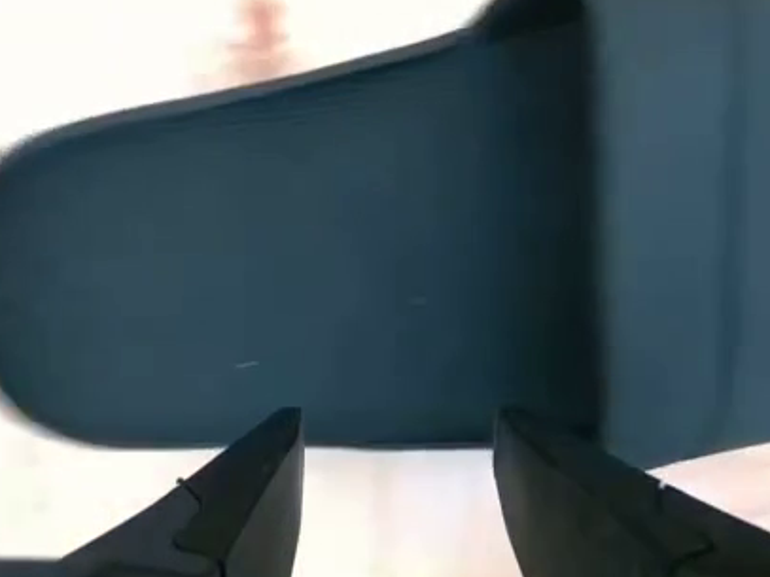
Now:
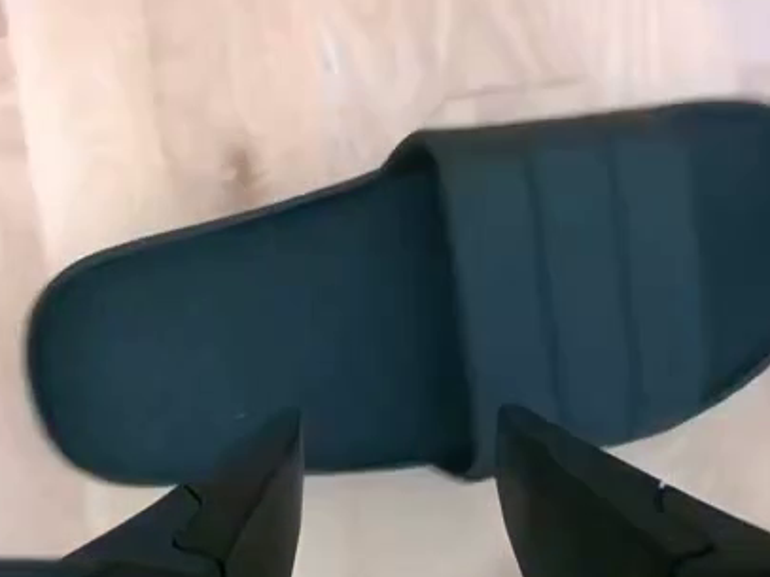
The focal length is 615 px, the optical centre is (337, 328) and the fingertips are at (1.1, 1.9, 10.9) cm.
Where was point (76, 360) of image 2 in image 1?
[28, 272]
